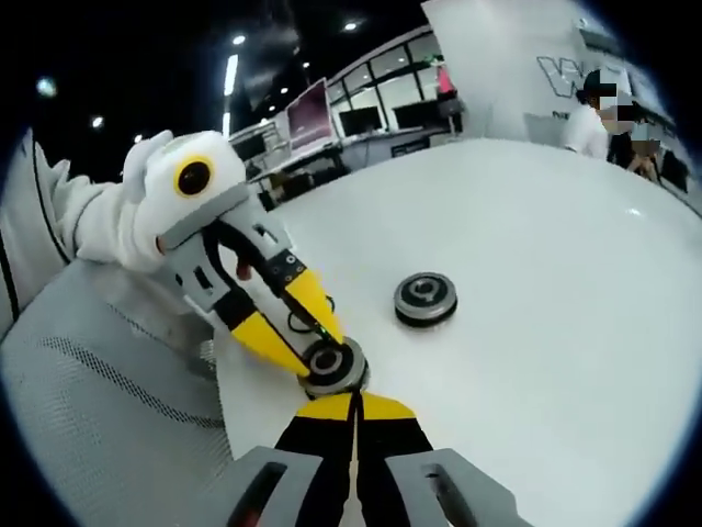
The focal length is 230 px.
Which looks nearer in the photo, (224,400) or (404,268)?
(224,400)

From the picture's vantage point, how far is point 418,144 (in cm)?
190.1

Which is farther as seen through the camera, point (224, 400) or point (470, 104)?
point (470, 104)

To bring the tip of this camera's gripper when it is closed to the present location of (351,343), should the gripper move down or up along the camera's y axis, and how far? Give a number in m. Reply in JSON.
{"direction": "up", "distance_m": 0.025}

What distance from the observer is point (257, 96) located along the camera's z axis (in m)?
0.669

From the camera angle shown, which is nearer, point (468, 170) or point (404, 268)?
point (404, 268)

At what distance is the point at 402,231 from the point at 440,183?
188 millimetres

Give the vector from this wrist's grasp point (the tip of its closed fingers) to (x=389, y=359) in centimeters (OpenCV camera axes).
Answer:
(1.8, -1.3, 1.0)

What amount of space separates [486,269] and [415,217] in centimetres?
13.6

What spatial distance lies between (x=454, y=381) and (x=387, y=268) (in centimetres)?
12.4

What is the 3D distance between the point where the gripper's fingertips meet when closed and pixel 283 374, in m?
0.059

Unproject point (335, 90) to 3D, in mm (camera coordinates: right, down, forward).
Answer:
(-387, -3889, 3591)

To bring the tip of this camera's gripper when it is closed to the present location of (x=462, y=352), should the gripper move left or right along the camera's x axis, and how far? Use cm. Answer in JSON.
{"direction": "right", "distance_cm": 6.0}

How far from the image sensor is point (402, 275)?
0.198 m

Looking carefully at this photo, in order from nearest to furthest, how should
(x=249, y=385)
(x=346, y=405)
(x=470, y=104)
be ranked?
(x=346, y=405) < (x=249, y=385) < (x=470, y=104)

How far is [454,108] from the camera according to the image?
1664mm

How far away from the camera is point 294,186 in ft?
11.293

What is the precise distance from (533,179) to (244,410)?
525 mm

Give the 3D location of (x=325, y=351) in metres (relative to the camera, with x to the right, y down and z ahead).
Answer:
(-0.017, 0.042, 0.130)

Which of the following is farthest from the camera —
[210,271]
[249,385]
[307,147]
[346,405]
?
[307,147]

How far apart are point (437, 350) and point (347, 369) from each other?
0.055m

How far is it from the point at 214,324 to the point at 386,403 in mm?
104

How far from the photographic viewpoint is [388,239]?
0.254 metres

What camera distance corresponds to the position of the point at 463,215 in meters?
0.254

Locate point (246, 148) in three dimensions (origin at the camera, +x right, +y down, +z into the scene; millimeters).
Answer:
(-1646, -2000, 2859)

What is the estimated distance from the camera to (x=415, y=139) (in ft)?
6.132

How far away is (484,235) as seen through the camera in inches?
8.23
